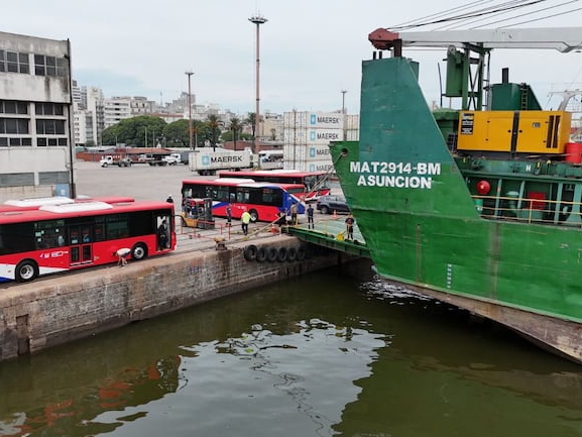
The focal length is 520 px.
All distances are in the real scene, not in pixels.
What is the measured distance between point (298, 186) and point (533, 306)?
1653 centimetres

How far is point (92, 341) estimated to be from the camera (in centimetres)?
1615

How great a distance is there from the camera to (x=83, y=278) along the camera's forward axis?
1647cm

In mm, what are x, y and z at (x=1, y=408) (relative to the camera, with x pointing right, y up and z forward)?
(-6895, -4518, 12149)

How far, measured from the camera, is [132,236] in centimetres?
1892

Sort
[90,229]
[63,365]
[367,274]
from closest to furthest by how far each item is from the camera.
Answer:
[63,365] → [90,229] → [367,274]

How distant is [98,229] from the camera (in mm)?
17831

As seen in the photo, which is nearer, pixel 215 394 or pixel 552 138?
pixel 215 394

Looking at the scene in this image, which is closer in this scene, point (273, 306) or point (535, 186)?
point (535, 186)

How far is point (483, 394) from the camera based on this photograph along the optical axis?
13675mm

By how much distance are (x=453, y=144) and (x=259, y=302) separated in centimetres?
943

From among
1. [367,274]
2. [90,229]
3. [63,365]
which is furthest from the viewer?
[367,274]

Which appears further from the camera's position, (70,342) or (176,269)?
(176,269)

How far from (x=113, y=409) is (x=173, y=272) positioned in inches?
276

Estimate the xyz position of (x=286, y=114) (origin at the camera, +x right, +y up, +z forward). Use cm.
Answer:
(-39, 945, 4770)

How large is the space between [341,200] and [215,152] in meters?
25.1

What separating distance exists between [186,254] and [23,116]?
14.0 metres

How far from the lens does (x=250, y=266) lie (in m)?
22.3

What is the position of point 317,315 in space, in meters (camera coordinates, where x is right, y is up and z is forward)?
(0.97, -3.62, 19.63)

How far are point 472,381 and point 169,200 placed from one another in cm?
1598

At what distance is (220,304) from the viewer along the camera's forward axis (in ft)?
67.2

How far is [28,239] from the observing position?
15.9 metres

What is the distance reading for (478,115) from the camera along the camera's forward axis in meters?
17.6
